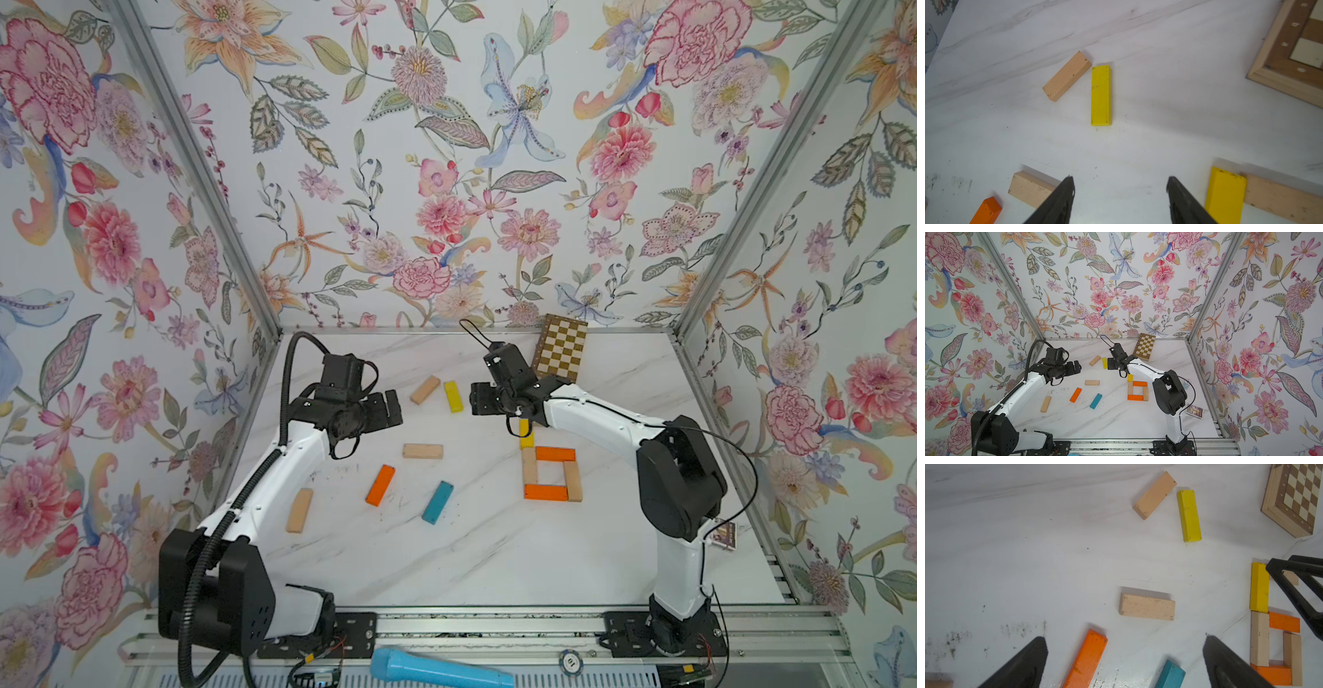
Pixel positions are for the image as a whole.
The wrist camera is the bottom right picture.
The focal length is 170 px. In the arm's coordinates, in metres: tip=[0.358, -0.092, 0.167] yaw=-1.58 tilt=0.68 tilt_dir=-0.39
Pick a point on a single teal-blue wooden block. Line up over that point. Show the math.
Single teal-blue wooden block: pixel (1168, 683)
Spot straight below the gripper: (1095, 606)
Error right in the image ≈ 0.109 m
Error up in the image ≈ -0.106 m
Image right, in the arm's axes = (cos(yaw), sin(yaw)) = (cos(-1.58), sin(-1.58)) = (-0.009, -1.000)
Image up, in the arm's axes = (-sin(yaw), cos(yaw)) = (1.000, -0.009)
Move = error right · image right + error up · image up = 0.109 · (-0.009, -1.000) + (-0.106) · (1.000, -0.009) = (-0.107, -0.108) m
New position = tip + move = (0.358, -0.092) + (-0.107, -0.108) = (0.251, -0.200) m
Distance to move = √((-0.107)² + (-0.108)²) = 0.152 m
Lined up before the move (within 0.02 m)? 0.152 ≥ 0.02, so no
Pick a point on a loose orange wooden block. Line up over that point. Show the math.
Loose orange wooden block: pixel (1082, 666)
Spot straight below the gripper: (1095, 606)
Error right in the image ≈ -0.016 m
Error up in the image ≈ -0.070 m
Image right, in the arm's axes = (cos(yaw), sin(yaw)) = (cos(-1.58), sin(-1.58)) = (-0.009, -1.000)
Image up, in the arm's axes = (-sin(yaw), cos(yaw)) = (1.000, -0.009)
Move = error right · image right + error up · image up = -0.016 · (-0.009, -1.000) + (-0.070) · (1.000, -0.009) = (-0.070, 0.017) m
New position = tip + move = (0.358, -0.092) + (-0.070, 0.017) = (0.288, -0.075) m
Distance to move = √((-0.070)² + 0.017²) = 0.072 m
Lined up before the move (within 0.02 m)? 0.072 ≥ 0.02, so no
